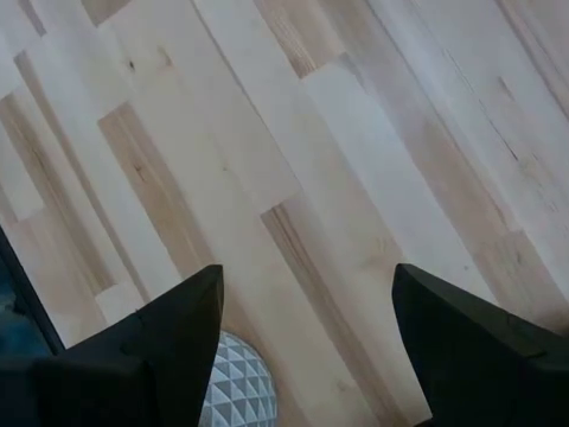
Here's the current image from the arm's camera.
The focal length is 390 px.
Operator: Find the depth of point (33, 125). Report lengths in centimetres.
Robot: 36.1 centimetres
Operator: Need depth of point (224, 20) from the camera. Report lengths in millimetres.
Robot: 331 millimetres
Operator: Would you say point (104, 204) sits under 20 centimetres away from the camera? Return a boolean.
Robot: False
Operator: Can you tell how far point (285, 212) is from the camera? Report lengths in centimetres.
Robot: 32.7 centimetres
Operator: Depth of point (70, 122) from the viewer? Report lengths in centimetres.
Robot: 35.5 centimetres
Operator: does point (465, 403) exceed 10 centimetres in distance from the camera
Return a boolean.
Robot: False
